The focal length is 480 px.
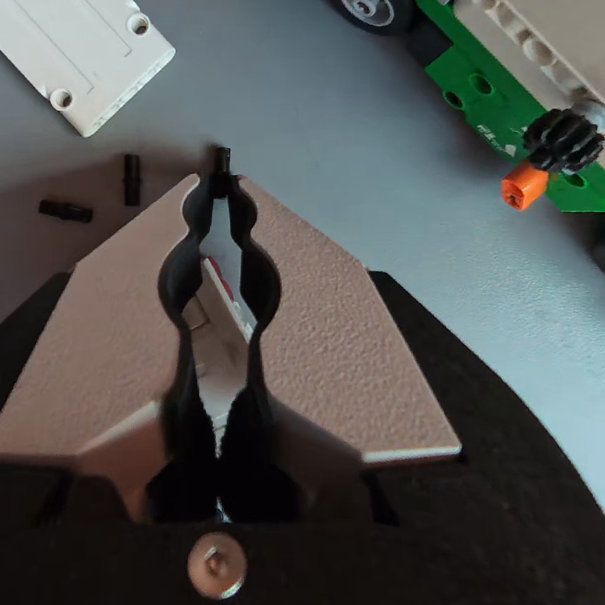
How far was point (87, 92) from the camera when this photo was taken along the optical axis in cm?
13.2

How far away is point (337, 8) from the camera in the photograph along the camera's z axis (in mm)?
140

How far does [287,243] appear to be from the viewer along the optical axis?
4.06 inches

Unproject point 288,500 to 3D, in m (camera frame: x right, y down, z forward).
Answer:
(-0.006, 0.058, 0.159)

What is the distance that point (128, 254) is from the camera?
3.75 inches

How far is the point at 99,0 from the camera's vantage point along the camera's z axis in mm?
128

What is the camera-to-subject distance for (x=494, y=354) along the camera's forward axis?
169 mm

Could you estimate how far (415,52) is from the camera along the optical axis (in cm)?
13.2

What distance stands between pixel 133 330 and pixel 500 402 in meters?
0.058

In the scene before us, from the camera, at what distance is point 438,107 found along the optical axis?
0.500 ft

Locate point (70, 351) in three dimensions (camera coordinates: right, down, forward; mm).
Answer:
(-38, 8, 76)

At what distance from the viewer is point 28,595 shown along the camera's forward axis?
48mm

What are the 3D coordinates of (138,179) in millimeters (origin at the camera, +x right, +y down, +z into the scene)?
(-52, -39, 142)
